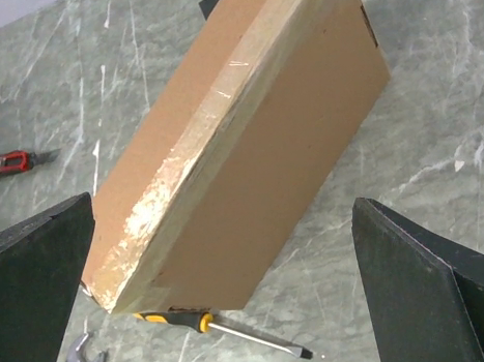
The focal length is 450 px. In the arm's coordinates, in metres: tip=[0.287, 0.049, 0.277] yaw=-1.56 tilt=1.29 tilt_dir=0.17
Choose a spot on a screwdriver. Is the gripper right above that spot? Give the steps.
Screwdriver: at (205, 325)
Spot straight below the gripper: (389, 278)
Error right in the image: about -0.165 m
Error up in the image: about -0.037 m
Image right, in the arm's axes = (cos(yaw), sin(yaw)) = (cos(-1.56), sin(-1.56)) = (0.011, -1.000)
Image up, in the arm's axes = (-sin(yaw), cos(yaw)) = (1.000, 0.011)
Move = error right * image right + error up * image up = -0.165 * (0.011, -1.000) + (-0.037) * (1.000, 0.011) = (-0.039, 0.165) m
Target = tip + move = (0.287, 0.049) + (-0.039, 0.165) = (0.248, 0.214) m
Length of the move = sqrt((-0.039)^2 + 0.165^2) = 0.170 m
Lined up (within 0.02 m)? 0.170 >= 0.02, so no
